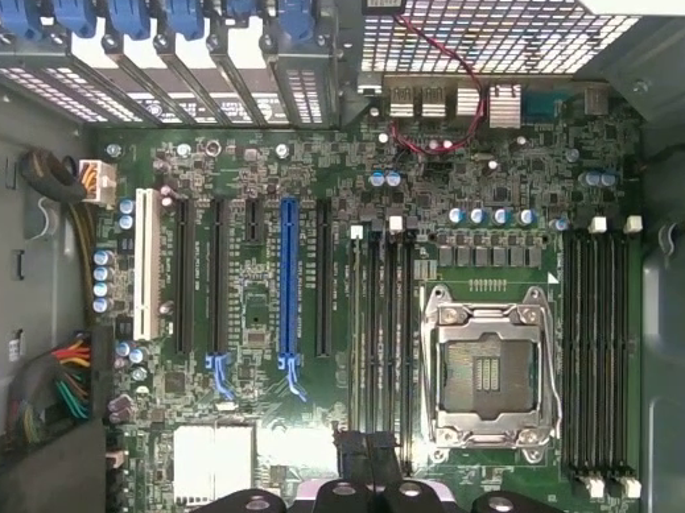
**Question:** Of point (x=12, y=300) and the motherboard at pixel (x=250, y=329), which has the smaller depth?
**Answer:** point (x=12, y=300)

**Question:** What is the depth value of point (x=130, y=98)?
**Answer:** approx. 0.256 meters

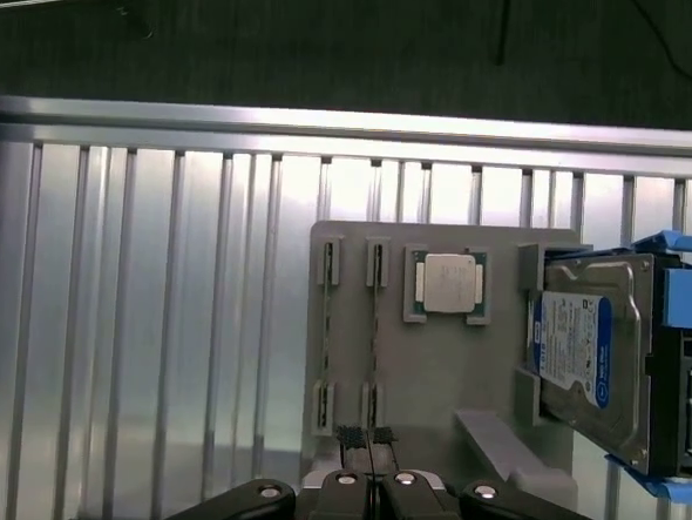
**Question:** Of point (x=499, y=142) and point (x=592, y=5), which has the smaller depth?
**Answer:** point (x=499, y=142)

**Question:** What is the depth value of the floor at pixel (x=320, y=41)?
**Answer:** approx. 1.226 meters

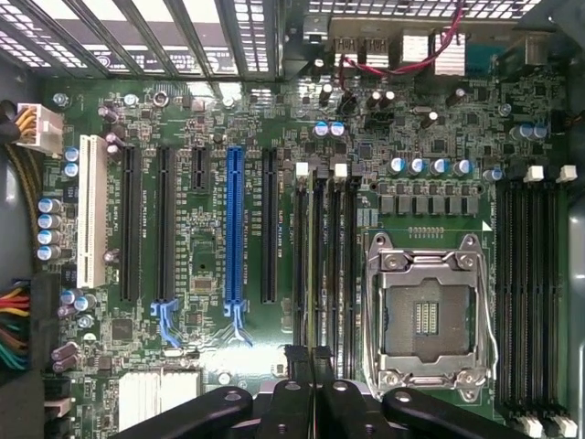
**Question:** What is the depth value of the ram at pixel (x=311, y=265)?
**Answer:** approx. 0.214 meters

